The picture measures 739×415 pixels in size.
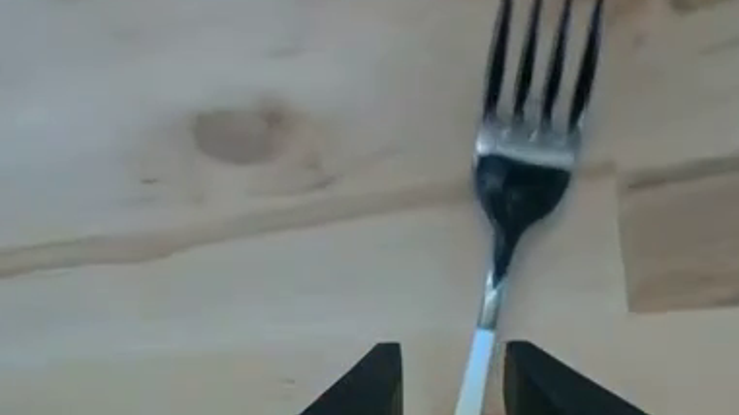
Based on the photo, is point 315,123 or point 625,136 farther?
point 315,123

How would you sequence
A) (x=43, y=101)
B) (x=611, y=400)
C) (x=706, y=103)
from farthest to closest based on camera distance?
(x=43, y=101)
(x=706, y=103)
(x=611, y=400)

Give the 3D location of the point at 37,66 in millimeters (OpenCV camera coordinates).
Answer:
(-102, -43, 203)

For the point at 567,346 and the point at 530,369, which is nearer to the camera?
the point at 530,369

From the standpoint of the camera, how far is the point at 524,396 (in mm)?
89

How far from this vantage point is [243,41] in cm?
18.2

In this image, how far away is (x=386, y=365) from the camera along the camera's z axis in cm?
9.1

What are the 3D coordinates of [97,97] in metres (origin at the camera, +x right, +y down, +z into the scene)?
(-0.083, -0.033, 0.200)

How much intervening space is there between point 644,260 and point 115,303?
0.579 ft

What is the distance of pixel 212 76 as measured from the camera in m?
0.19

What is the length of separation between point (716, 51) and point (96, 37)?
17.0 cm

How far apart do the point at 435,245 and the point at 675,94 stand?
0.07 metres

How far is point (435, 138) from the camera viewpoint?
0.17 m

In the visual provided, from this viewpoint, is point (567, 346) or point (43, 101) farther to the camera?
point (43, 101)

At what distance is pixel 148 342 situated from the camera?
22.7 cm

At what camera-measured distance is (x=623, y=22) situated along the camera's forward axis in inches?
6.04

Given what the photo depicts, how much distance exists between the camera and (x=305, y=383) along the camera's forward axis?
0.21 metres

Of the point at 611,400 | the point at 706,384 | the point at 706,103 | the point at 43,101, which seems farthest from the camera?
the point at 43,101

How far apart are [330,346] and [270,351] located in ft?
0.07

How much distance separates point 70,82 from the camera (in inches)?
7.93

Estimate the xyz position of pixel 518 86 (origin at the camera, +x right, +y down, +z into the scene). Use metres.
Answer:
(0.039, -0.031, 0.164)

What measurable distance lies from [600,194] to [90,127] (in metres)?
0.16

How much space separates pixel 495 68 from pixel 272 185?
0.243ft
